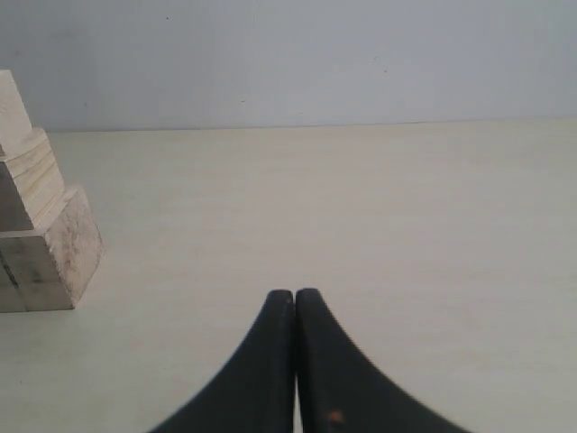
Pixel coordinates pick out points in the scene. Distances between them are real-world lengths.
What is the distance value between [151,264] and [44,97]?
42.0cm

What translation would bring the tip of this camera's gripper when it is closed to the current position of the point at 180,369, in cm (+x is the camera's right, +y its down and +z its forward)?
(-7.9, 8.9, 20.4)

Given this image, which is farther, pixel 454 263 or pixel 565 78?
pixel 565 78

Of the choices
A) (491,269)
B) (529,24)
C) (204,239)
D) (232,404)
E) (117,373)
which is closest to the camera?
(232,404)

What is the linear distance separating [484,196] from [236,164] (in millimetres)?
305

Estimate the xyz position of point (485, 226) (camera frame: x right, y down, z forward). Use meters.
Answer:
(0.197, 0.027, 0.444)

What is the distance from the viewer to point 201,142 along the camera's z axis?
0.660m

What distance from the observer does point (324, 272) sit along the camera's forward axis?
401mm

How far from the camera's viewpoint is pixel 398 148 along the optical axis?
60.5 centimetres

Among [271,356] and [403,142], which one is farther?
[403,142]

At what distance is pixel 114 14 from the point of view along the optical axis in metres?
0.613

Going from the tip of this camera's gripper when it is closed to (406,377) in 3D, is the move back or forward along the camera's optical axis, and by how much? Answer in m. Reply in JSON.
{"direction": "forward", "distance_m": 0.188}

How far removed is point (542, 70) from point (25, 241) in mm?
657

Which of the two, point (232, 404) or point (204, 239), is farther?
point (204, 239)

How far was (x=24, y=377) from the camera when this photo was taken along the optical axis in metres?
0.325

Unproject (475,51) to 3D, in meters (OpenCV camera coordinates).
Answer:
(0.258, -0.202, 0.615)

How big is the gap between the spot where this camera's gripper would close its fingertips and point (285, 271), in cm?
28.6

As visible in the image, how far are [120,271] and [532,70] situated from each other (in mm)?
593

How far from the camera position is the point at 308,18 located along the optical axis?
602mm

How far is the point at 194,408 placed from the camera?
0.222 feet

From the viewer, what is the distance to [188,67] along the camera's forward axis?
2.132ft

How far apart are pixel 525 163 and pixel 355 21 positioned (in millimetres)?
284

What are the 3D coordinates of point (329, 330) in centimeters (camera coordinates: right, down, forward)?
(0.9, 2.7, 9.3)

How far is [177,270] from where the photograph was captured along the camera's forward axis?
1.368 ft

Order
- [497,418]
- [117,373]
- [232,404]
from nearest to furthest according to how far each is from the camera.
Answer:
[232,404] < [497,418] < [117,373]

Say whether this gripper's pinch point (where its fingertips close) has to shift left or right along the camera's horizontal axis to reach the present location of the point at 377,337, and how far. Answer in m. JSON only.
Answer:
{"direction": "right", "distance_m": 0.066}

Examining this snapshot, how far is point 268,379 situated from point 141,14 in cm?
63.5
